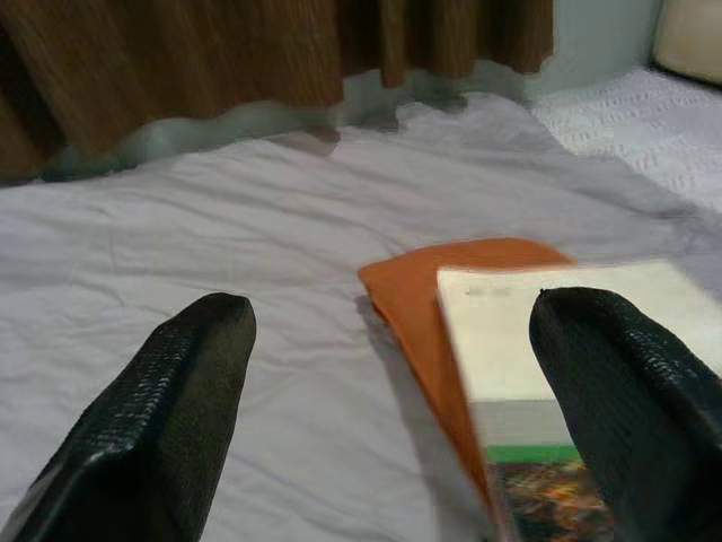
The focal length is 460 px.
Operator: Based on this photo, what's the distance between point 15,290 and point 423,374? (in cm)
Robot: 57.4 centimeters
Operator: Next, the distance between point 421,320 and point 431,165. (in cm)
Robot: 44.8 centimeters
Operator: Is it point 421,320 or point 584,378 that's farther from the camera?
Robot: point 421,320
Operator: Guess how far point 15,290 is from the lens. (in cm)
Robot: 60.8 centimeters
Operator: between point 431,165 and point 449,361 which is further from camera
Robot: point 431,165
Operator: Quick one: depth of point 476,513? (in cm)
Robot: 35.3 centimeters
